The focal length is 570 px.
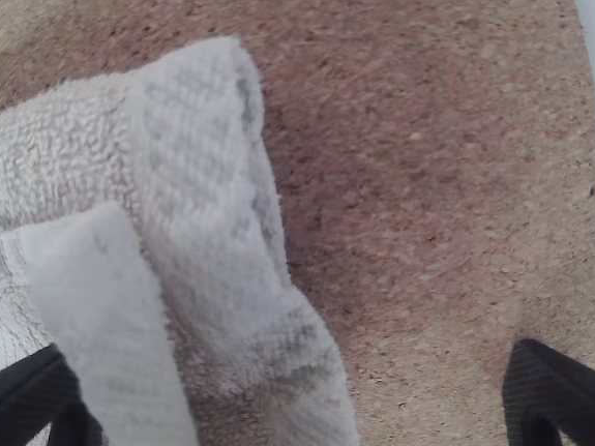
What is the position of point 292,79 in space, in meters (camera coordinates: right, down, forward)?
(-0.001, -0.025, 0.095)

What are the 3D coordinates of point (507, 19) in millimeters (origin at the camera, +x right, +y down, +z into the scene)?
(36, -36, 88)

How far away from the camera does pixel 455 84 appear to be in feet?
0.30

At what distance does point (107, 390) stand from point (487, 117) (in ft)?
0.25

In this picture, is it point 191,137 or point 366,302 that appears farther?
point 366,302

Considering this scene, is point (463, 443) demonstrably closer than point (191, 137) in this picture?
No

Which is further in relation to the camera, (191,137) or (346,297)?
(346,297)

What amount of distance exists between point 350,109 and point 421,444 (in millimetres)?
67

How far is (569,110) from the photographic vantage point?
0.09 m

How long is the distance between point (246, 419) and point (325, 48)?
0.07 metres

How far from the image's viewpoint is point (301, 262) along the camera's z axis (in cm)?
10.1

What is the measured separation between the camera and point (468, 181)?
0.310ft

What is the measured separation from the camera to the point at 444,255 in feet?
0.32

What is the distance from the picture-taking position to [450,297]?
99 millimetres

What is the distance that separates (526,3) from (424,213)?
1.69 inches

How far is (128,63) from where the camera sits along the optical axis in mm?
99

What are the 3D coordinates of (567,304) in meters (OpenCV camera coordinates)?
(0.051, 0.015, 0.096)

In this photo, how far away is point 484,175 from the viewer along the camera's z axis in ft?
0.31

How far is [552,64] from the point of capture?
0.289 feet

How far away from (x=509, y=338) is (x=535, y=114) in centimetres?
4.2
